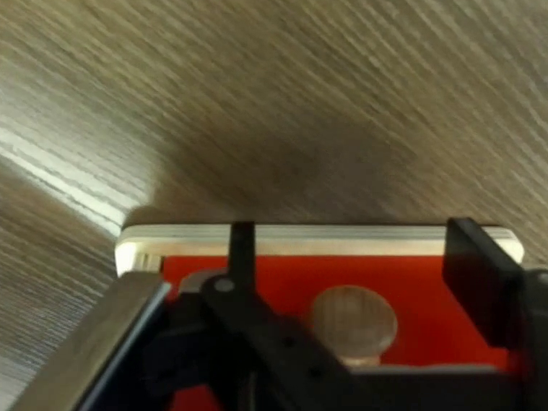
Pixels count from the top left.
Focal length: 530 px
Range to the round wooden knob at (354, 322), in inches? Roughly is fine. 7 inches
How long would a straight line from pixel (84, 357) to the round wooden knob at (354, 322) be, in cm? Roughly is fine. 9 centimeters
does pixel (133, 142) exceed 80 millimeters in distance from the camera yep
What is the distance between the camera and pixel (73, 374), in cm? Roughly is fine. 9 centimeters
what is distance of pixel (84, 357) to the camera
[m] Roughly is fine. 0.10 meters
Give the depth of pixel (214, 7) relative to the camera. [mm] 155 millimeters
